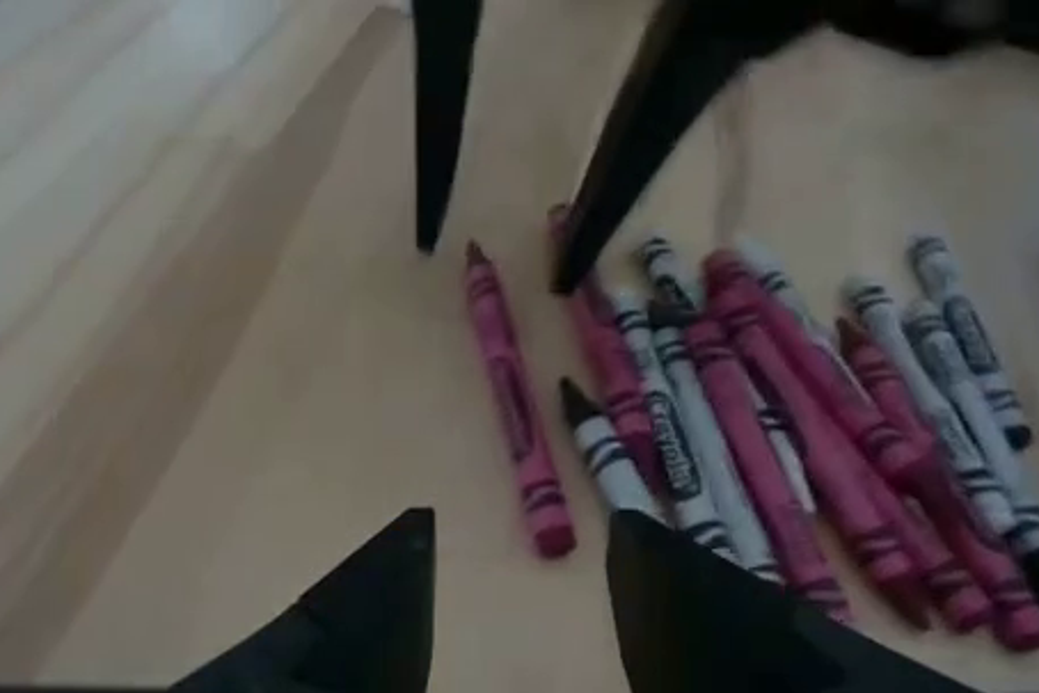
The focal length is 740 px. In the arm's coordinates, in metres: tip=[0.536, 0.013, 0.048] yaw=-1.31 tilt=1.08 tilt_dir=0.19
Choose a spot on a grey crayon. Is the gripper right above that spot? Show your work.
Grey crayon: at (863, 293)
Spot straight below the gripper: (488, 655)
Error right in the picture ≈ 0.108 m
Error up in the picture ≈ 0.107 m
Picture right, in the arm's axes = (cos(yaw), sin(yaw)) = (cos(-1.31), sin(-1.31)) = (0.258, -0.966)
Picture up, in the arm's axes = (-sin(yaw), cos(yaw)) = (0.966, 0.258)
Move = error right * picture right + error up * picture up = 0.108 * (0.258, -0.966) + 0.107 * (0.966, 0.258) = (0.131, -0.077) m
Goal = tip + move = (0.536, 0.013) + (0.131, -0.077) = (0.667, -0.064) m
Length of the move = sqrt(0.131^2 + (-0.077)^2) = 0.152 m
Lined up (within 0.02 m)? 0.152 >= 0.02, so no
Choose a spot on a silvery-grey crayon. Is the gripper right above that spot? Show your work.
Silvery-grey crayon: at (930, 255)
Spot straight below the gripper: (488, 655)
Error right in the picture ≈ 0.135 m
Error up in the picture ≈ 0.126 m
Picture right, in the arm's axes = (cos(yaw), sin(yaw)) = (cos(-1.31), sin(-1.31)) = (0.258, -0.966)
Picture up, in the arm's axes = (-sin(yaw), cos(yaw)) = (0.966, 0.258)
Move = error right * picture right + error up * picture up = 0.135 * (0.258, -0.966) + 0.126 * (0.966, 0.258) = (0.157, -0.098) m
Goal = tip + move = (0.536, 0.013) + (0.157, -0.098) = (0.693, -0.085) m
Length of the move = sqrt(0.157^2 + (-0.098)^2) = 0.185 m
Lined up (within 0.02 m)? 0.185 >= 0.02, so no
